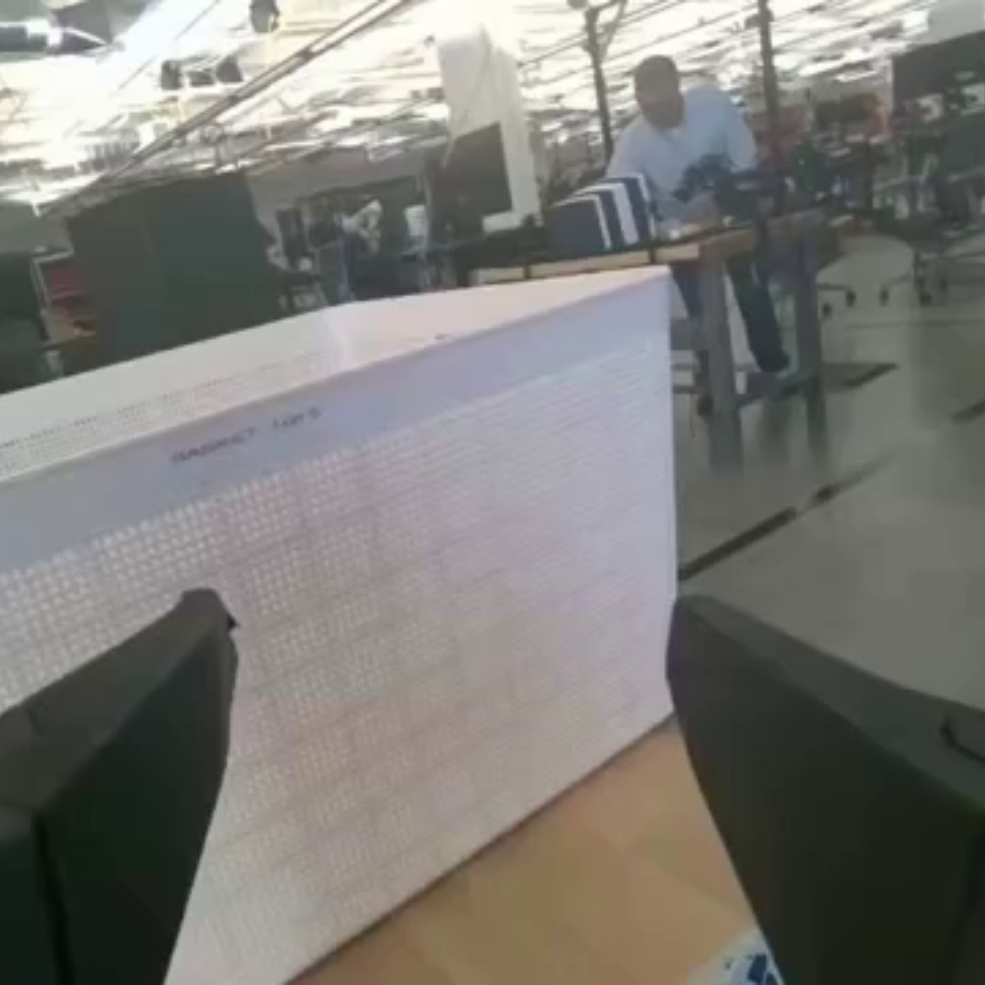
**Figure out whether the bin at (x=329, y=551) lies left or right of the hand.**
My answer: left.

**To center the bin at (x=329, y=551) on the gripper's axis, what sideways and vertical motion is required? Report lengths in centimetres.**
It's 2.8 cm left and 7.1 cm down.

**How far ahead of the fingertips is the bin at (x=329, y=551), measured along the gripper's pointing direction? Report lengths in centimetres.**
Roughly 18.5 cm.

